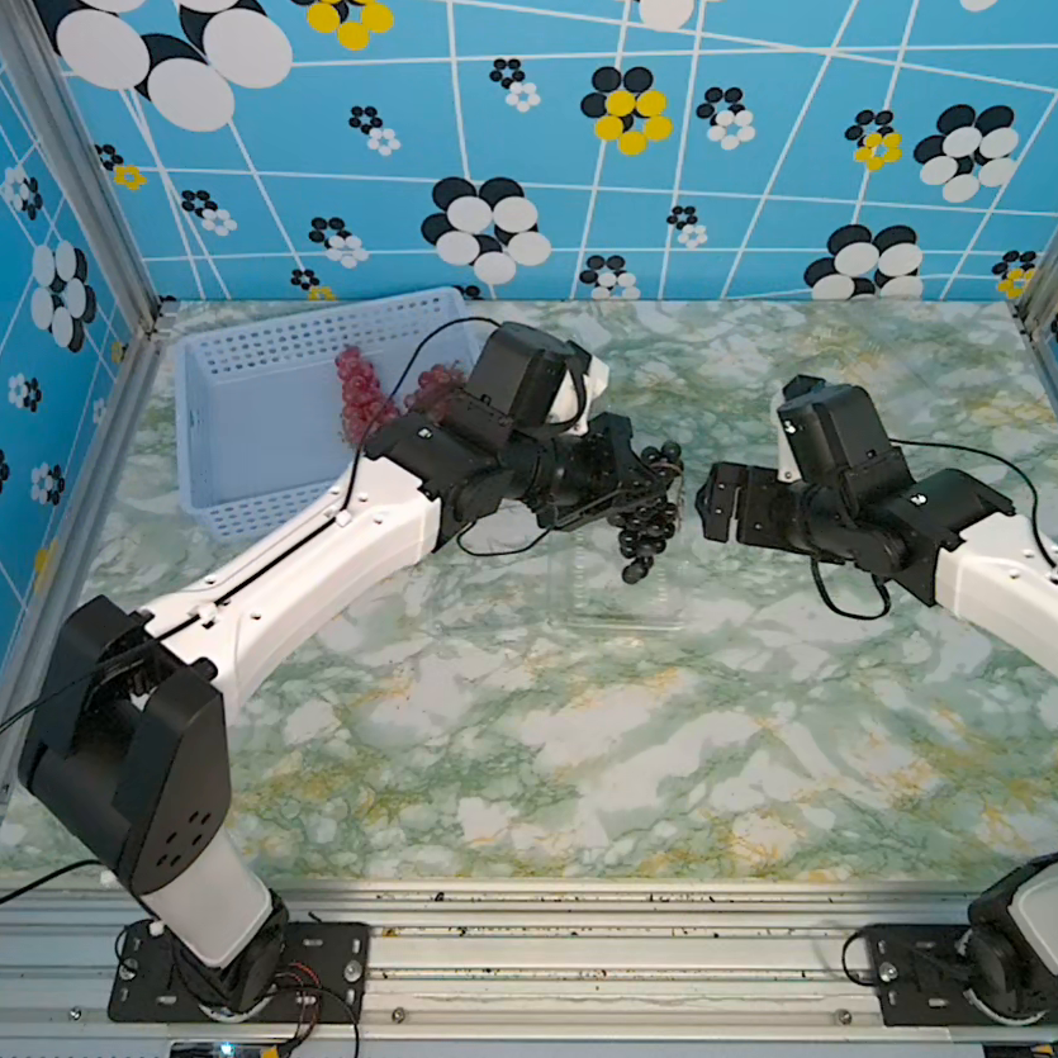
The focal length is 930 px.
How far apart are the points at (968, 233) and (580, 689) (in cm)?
75.9
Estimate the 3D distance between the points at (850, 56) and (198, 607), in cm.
87.1
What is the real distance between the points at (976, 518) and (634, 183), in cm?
63.0
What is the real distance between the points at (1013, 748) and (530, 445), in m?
0.565
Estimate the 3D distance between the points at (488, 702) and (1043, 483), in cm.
67.1
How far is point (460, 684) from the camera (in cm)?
91.0
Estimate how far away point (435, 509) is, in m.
0.572
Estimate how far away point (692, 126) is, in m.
1.067
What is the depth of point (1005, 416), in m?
1.122
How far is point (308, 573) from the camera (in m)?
0.514
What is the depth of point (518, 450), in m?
0.673
